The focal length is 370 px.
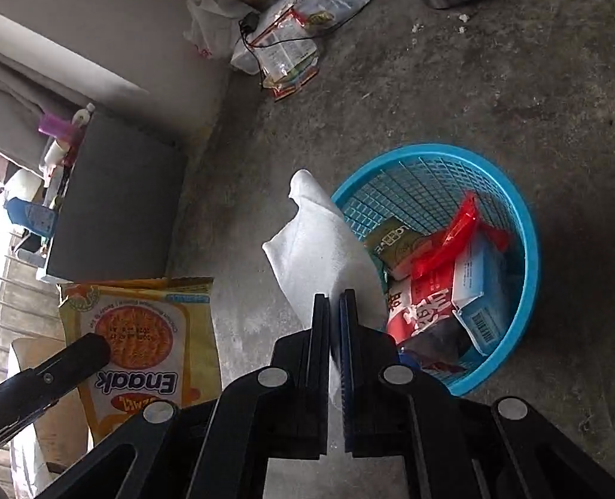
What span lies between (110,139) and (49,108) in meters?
0.376

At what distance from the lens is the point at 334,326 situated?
110 mm

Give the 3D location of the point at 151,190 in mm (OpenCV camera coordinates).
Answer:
(-517, -184, 1129)

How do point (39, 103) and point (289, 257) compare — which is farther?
point (39, 103)

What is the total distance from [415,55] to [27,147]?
1.336m

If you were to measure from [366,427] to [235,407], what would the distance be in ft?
0.086

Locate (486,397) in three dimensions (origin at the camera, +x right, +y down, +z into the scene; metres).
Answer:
(0.225, 0.197, 0.408)

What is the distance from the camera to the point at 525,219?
0.238 metres

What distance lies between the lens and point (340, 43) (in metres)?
0.813

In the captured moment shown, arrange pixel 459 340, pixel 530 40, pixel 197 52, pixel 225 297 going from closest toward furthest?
1. pixel 459 340
2. pixel 530 40
3. pixel 225 297
4. pixel 197 52

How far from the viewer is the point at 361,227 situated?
16.19 inches

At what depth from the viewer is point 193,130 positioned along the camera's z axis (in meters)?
1.211

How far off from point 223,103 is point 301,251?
118.8 centimetres

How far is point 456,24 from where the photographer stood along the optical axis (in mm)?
577

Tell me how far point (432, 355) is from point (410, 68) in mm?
554

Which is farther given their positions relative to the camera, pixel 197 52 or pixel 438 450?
pixel 197 52

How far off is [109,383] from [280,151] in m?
0.759

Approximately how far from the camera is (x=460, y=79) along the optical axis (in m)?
0.548

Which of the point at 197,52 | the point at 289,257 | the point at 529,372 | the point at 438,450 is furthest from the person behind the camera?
the point at 197,52

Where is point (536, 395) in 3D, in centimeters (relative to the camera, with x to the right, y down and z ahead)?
(27.5, 18.7, 36.3)

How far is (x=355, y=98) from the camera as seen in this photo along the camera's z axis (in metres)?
0.720

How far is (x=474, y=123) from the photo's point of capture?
513 millimetres

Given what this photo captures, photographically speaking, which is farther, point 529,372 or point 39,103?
point 39,103
